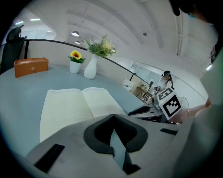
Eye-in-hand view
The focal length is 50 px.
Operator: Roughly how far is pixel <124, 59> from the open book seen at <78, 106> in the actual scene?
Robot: 5.137 m
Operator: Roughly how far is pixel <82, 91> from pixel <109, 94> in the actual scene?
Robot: 0.155 m
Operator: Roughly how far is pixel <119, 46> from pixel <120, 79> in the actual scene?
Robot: 4.876 m
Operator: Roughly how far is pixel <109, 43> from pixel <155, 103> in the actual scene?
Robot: 0.475 m
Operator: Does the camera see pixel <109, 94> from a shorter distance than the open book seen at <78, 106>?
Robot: no
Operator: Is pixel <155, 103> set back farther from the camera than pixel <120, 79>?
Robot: no
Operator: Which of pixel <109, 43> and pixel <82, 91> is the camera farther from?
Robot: pixel <109, 43>
